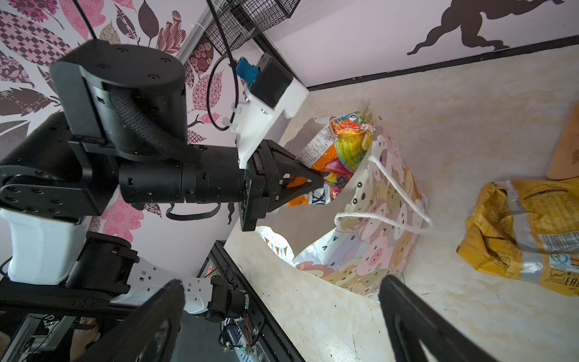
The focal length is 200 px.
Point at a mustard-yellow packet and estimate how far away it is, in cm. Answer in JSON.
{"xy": [519, 243], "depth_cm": 27.1}
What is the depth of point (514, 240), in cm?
27.9
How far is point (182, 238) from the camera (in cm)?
76.7
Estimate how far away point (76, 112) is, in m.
0.134
